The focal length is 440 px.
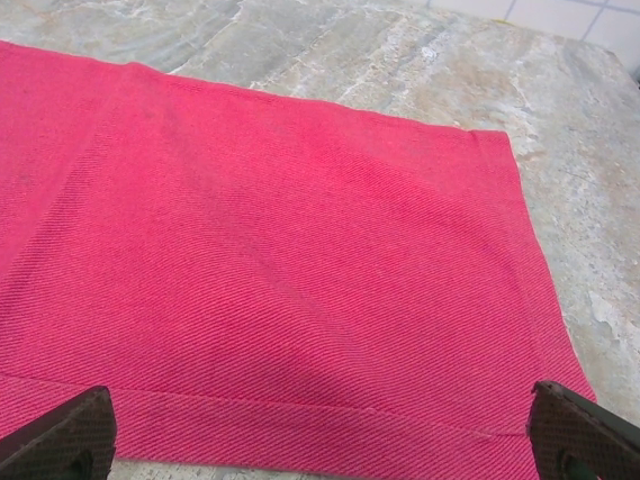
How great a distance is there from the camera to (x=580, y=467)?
7.9cm

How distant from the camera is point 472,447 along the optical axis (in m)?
0.160

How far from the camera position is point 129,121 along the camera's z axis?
0.239 meters

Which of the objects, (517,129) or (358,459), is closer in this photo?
(358,459)

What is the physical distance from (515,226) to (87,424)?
0.223 m

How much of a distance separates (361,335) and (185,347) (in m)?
0.070

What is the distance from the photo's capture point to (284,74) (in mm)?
295

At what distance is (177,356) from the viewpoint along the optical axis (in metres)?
0.161

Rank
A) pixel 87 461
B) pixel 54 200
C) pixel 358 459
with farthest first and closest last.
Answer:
pixel 54 200 > pixel 358 459 > pixel 87 461

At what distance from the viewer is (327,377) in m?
0.166

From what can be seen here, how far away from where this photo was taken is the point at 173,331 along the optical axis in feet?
0.548

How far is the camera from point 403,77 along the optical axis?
0.322 metres

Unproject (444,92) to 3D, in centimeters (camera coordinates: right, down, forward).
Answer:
(8.9, -10.5, 31.8)

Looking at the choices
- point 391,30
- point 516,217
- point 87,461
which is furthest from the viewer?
point 391,30

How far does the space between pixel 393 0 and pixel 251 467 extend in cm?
40.6

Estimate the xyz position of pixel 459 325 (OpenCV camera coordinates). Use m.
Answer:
(0.061, 0.037, 0.193)

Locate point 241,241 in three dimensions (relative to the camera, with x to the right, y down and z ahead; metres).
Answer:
(-0.036, 0.001, 0.200)

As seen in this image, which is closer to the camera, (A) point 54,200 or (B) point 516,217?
(A) point 54,200

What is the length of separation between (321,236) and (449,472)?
0.364ft

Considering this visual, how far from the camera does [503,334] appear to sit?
0.194 metres

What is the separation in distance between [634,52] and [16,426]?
0.556 metres

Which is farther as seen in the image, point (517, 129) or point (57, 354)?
point (517, 129)

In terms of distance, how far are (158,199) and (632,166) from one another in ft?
1.000
